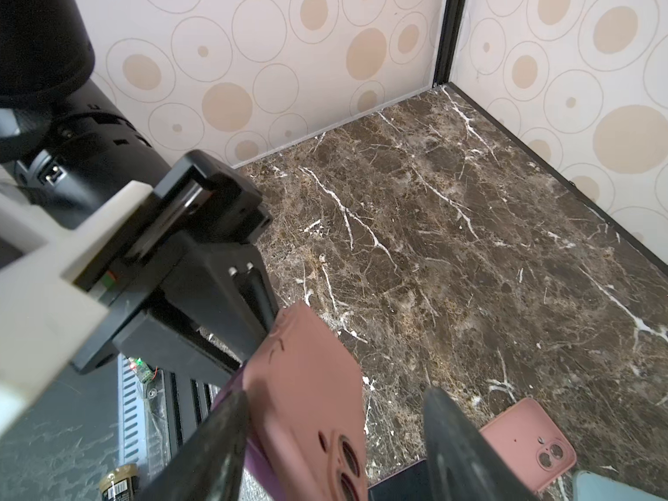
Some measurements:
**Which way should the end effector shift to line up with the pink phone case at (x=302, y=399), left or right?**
I'm going with left.

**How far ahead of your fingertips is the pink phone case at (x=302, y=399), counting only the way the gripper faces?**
Something like 12 mm.

